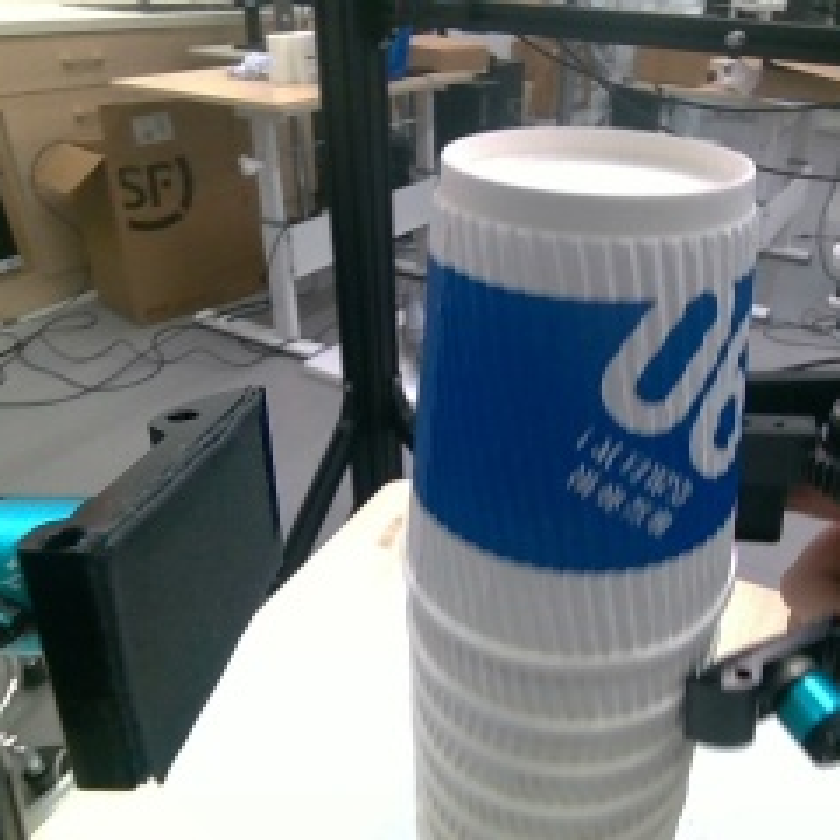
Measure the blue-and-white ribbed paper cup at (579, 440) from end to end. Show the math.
Physical size ≈ 12.7 cm
Opposite edges: (558, 727), (602, 130)
Size in pixels = √((602 − 558)² + (727 − 130)²) = 599 px
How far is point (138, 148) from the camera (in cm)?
216.7
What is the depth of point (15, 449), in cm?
179.8
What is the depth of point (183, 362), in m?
2.203
